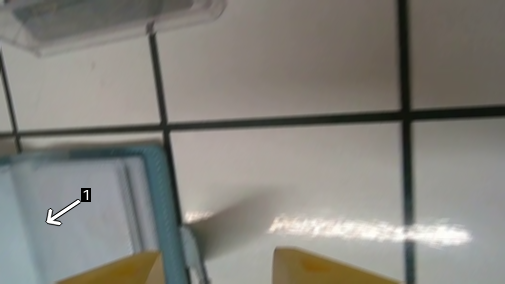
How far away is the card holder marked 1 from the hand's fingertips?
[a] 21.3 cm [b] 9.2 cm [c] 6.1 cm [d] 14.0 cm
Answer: [d] 14.0 cm
